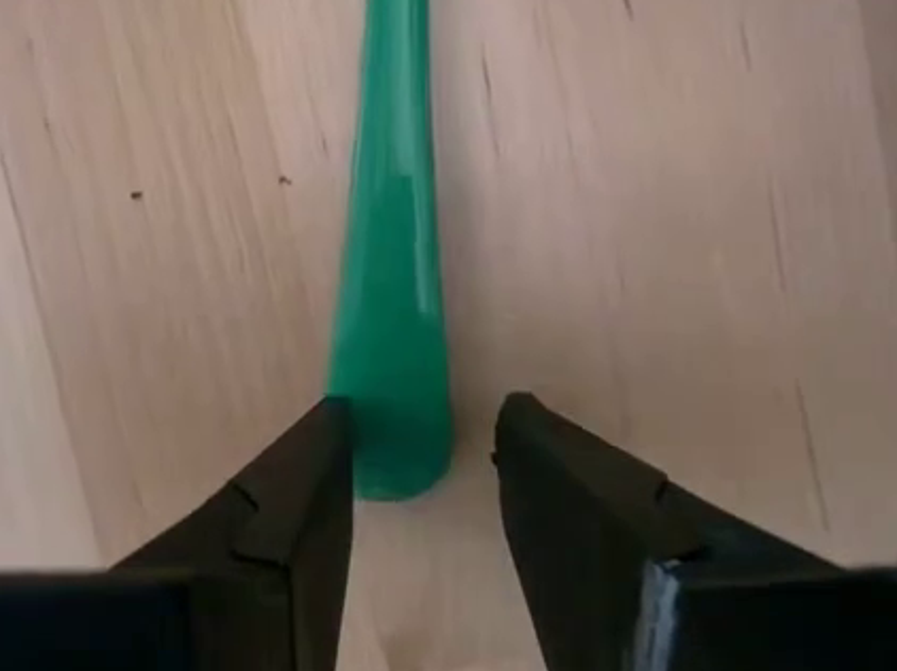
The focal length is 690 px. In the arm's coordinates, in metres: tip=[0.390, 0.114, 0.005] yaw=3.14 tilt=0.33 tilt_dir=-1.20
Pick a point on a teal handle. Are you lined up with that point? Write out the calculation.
Teal handle: pixel (387, 372)
Spot straight below the gripper: (425, 428)
Gap right in the image ≈ -0.006 m
Gap up in the image ≈ 0.009 m
Image right, in the arm's axes = (cos(yaw), sin(yaw)) = (cos(3.14), sin(3.14)) = (-1.000, 0.002)
Image up, in the arm's axes = (-sin(yaw), cos(yaw)) = (-0.002, -1.000)
Move = gap right · image right + gap up · image up = -0.006 · (-1.000, 0.002) + 0.009 · (-0.002, -1.000) = (0.006, -0.009) m
Target = tip + move = (0.390, 0.114) + (0.006, -0.009) = (0.396, 0.105) m
Length of the move = √(0.006² + (-0.009)²) = 0.011 m
Lined up (within 0.02 m)? 0.011 < 0.02, so yes
